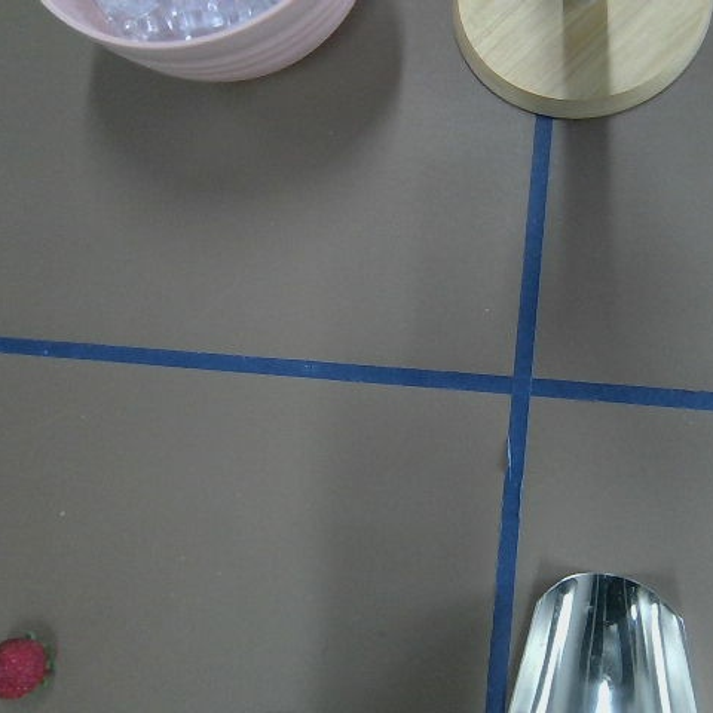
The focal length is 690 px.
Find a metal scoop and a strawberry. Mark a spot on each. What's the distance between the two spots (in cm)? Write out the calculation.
Metal scoop: at (603, 652), depth ≈ 33.4 cm
Strawberry: at (17, 667), depth ≈ 36.8 cm
Offset across the image ≈ 30.9 cm
Depth offset = 36.8 - 33.4 = 3.4 cm
Distance = sqrt(offset across the image^2 + depth offset^2) = sqrt(30.9^2 + 3.4^2) = 31.1 cm
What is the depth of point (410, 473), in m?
0.378
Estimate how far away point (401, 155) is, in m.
0.408
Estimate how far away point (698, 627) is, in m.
0.348
